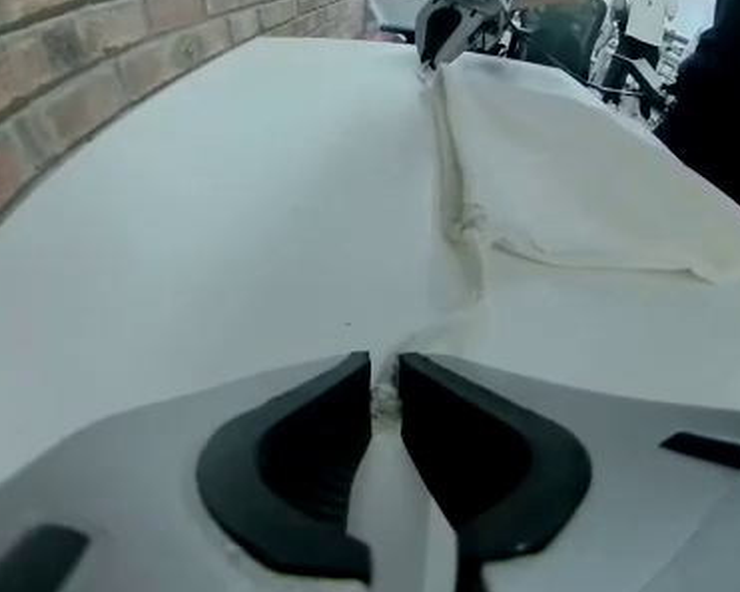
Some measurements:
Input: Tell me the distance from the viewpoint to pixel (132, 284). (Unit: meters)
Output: 0.140 meters
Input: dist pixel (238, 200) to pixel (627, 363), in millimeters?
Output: 235 millimeters
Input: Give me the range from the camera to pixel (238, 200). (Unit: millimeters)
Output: 175 millimeters
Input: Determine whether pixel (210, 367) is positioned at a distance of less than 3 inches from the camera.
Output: no
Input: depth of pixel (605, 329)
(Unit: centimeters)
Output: 13.6 centimeters
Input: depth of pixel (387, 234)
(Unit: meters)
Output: 0.165 meters
